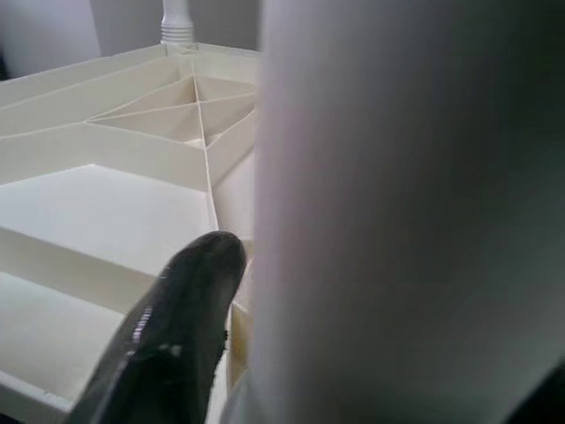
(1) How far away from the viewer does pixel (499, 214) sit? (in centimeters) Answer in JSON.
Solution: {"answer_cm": 4.6}
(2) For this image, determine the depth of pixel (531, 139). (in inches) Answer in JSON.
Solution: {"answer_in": 1.6}
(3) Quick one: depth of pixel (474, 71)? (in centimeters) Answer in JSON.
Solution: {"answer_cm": 4.0}
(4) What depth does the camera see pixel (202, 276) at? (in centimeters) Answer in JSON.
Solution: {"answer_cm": 7.0}
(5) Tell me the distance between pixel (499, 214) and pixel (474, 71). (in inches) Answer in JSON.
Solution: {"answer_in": 0.7}
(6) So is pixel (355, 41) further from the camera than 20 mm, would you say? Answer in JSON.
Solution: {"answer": true}
